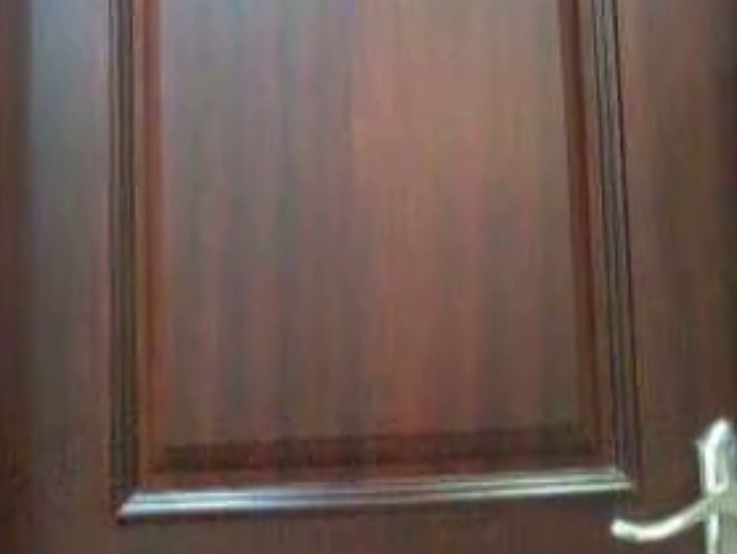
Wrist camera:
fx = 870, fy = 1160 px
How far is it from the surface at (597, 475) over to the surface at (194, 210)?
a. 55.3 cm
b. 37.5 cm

b

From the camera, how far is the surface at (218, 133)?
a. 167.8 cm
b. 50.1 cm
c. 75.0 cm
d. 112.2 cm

c

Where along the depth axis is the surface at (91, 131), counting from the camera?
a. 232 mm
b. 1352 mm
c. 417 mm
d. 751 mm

d

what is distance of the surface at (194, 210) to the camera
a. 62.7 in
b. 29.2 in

b

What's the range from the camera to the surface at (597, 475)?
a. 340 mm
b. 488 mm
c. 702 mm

c

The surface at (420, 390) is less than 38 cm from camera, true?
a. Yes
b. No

b

